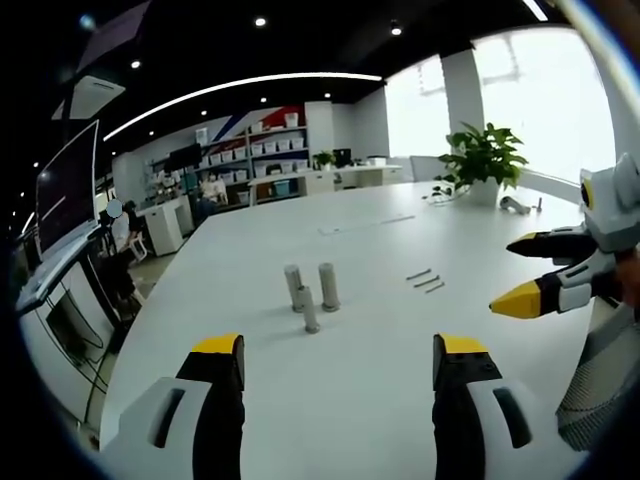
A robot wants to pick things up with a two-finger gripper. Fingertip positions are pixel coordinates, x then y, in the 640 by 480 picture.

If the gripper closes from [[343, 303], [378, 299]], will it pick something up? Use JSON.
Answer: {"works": false, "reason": "misses"}

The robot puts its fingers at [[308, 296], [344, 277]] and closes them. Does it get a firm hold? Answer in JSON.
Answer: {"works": true}

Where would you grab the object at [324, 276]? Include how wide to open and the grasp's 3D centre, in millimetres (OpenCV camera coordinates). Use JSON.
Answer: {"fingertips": [[313, 289], [344, 285]], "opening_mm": 40, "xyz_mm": [-6, 55, 270]}

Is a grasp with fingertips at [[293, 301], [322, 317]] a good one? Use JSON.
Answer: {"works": true}

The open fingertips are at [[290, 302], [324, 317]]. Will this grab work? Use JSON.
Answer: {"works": true}

